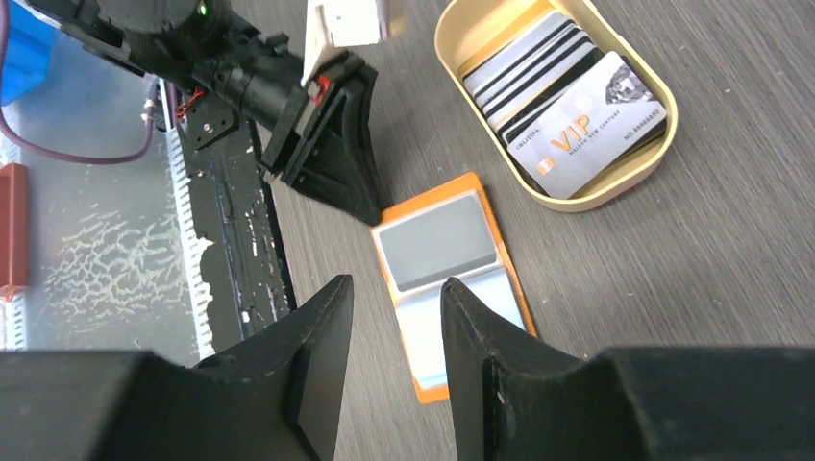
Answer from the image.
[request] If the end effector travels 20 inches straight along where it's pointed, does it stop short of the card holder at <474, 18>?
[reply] nope
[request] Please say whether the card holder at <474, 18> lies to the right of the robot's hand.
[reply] yep
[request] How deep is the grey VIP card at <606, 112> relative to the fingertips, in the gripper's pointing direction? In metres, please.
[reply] 0.145 metres
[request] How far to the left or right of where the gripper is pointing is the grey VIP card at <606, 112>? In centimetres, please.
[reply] 13.3 centimetres to the right
